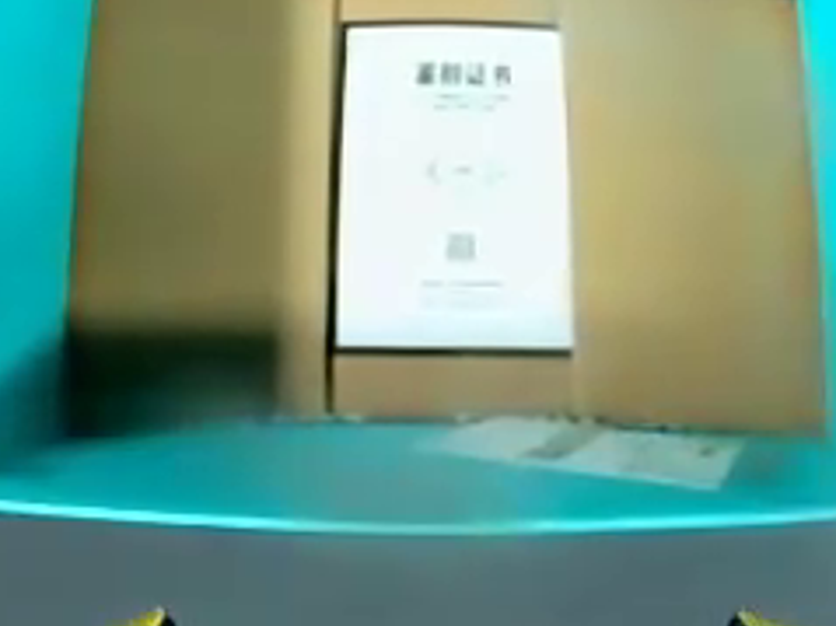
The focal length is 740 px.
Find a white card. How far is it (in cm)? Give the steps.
Pixel: (449, 127)
Opposite edges: (339, 185), (567, 189)
Apparent size = √((567 − 339)² + (189 − 185)²) = 228 px
Actual size ≈ 10.9 cm
Depth = focal length × actual size ÷ apparent size = 740 × 10.9 ÷ 228 = 35.4 cm
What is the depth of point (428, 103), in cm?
34.4
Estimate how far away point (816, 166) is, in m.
0.342
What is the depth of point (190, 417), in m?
0.340
